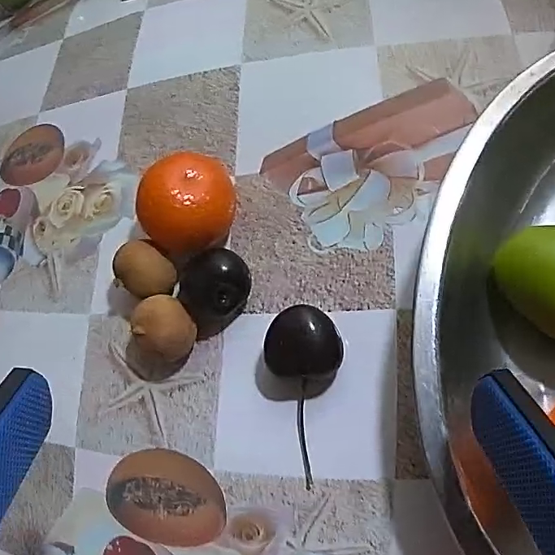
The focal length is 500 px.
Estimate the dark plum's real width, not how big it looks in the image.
About 2.8 centimetres.
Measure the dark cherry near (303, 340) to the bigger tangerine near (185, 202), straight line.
About 6.7 centimetres.
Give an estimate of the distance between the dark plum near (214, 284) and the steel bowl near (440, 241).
About 8.2 centimetres.
